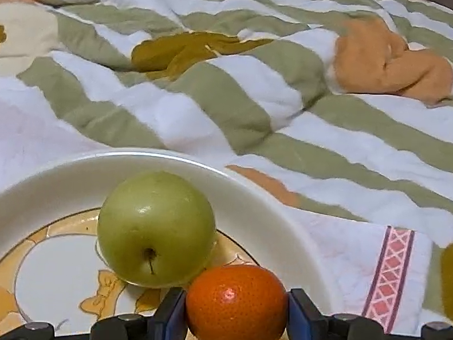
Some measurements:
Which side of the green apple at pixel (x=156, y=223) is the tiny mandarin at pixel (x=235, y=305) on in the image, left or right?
Right
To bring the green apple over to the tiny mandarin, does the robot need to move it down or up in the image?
Down
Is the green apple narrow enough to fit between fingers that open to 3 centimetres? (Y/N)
N
